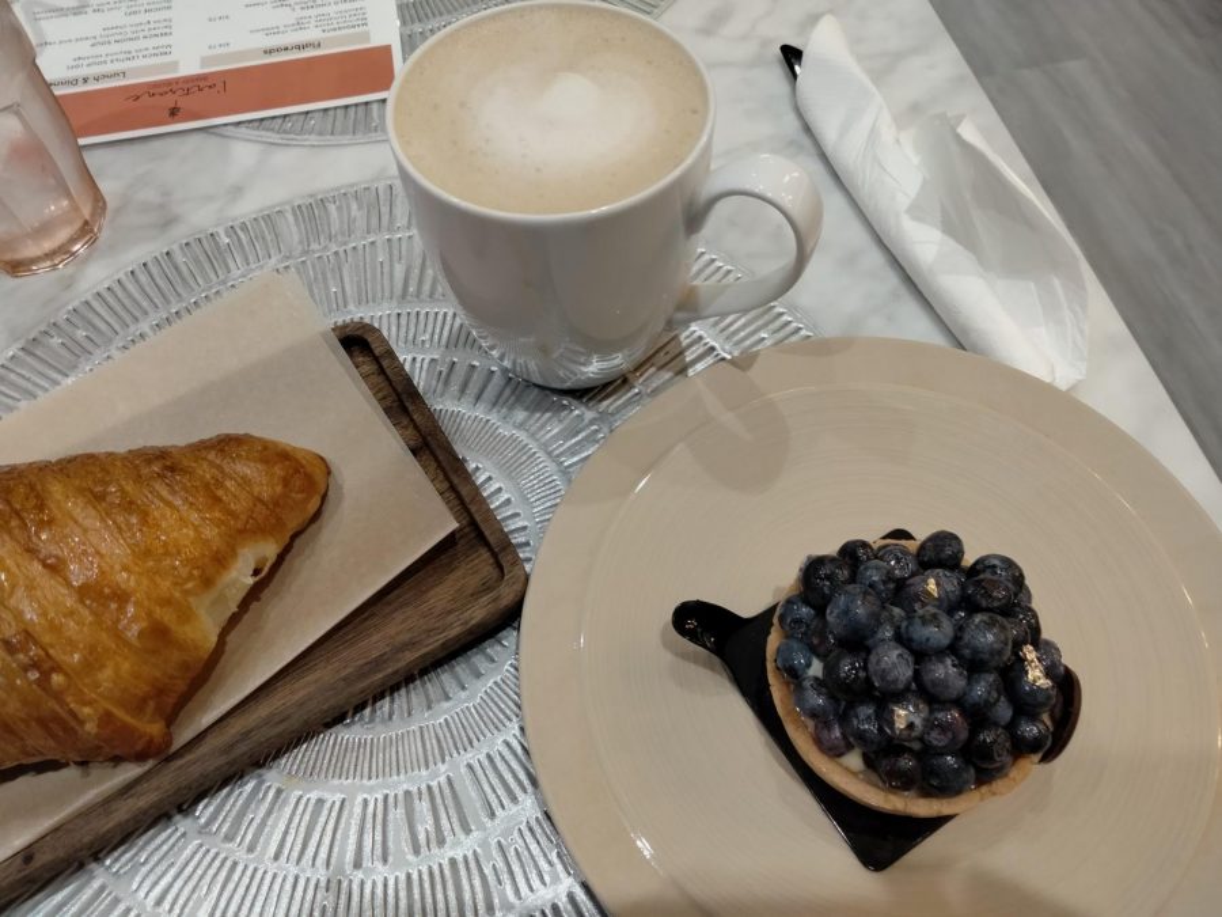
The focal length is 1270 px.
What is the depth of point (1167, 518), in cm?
38.2
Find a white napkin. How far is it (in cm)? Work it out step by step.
Pixel: (952, 219)
Edges: (803, 50), (1085, 371)
Apparent size = √((1085 - 803)² + (371 - 50)²) = 427 px
Real size ≈ 16.0 cm
Distance = focal length · real size / apparent size = 1270 · 16.0 / 427 = 47.6 cm
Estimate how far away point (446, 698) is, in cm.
39.6
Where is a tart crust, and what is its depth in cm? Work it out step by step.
Pixel: (858, 780)
Edges: (769, 685), (967, 810)
Apparent size = √((967 - 769)² + (810 - 685)²) = 234 px
Real size ≈ 6.4 cm
Distance = focal length · real size / apparent size = 1270 · 6.4 / 234 = 34.7 cm
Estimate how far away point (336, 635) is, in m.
0.392
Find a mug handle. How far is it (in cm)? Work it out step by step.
Pixel: (785, 203)
Edges: (675, 329), (790, 162)
Apparent size = √((790 - 675)² + (329 - 162)²) = 203 px
Real size ≈ 6.0 cm
Distance = focal length · real size / apparent size = 1270 · 6.0 / 203 = 37.5 cm
